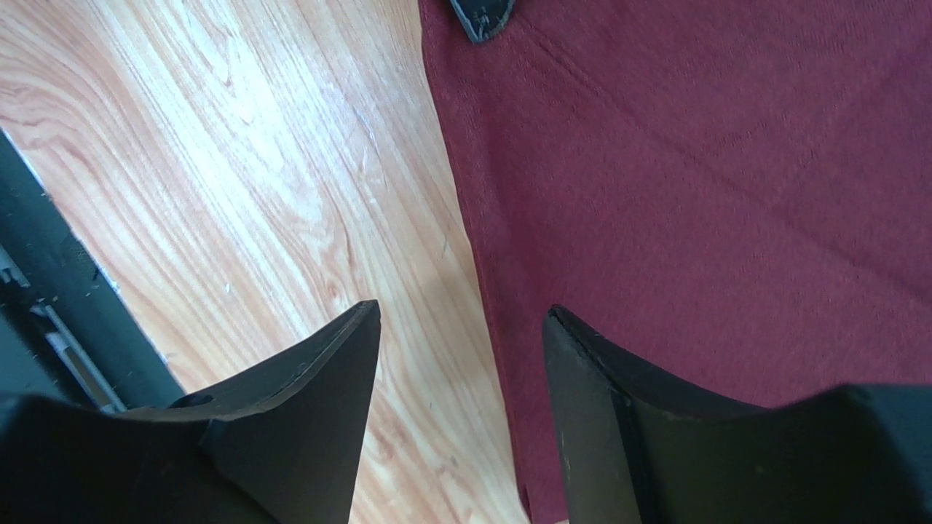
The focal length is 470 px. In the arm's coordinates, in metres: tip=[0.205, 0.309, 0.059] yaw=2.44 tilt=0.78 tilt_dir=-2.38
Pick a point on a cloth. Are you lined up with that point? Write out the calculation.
Cloth: at (687, 137)
Where the gripper would land, going straight down: (448, 290)
Error right in the picture ≈ 0.097 m
Error up in the picture ≈ 0.061 m
Picture right, in the arm's axes = (cos(yaw), sin(yaw)) = (cos(2.44), sin(2.44)) = (-0.764, 0.645)
Picture up, in the arm's axes = (-sin(yaw), cos(yaw)) = (-0.645, -0.764)
Move = error right · picture right + error up · picture up = 0.097 · (-0.764, 0.645) + 0.061 · (-0.645, -0.764) = (-0.113, 0.016) m
Goal = tip + move = (0.205, 0.309) + (-0.113, 0.016) = (0.092, 0.325) m
Distance to move = √((-0.113)² + 0.016²) = 0.114 m
Lined up (within 0.02 m)? 0.114 ≥ 0.02, so no
